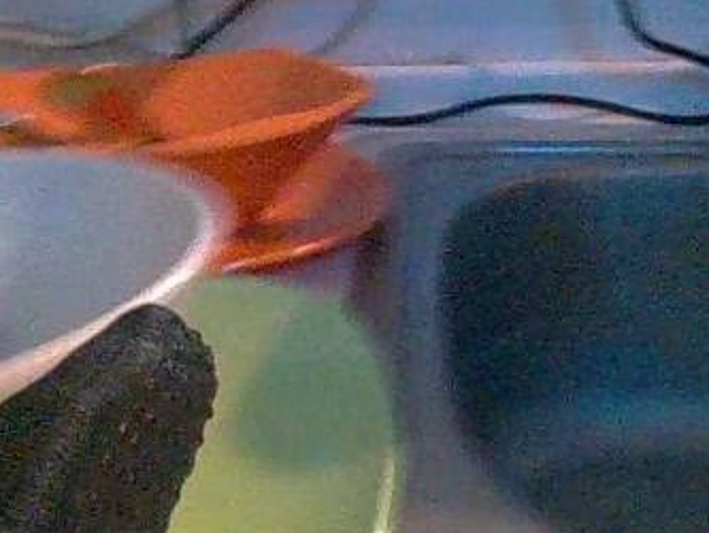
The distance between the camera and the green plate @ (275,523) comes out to 184 millimetres.
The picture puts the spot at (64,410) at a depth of 76 millimetres.
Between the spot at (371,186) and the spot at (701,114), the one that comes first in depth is the spot at (371,186).
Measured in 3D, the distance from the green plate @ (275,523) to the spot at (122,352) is 107 millimetres.
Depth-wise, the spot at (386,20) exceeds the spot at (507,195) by 89 millimetres.
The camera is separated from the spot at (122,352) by 88 millimetres.
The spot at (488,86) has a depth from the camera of 542 millimetres.
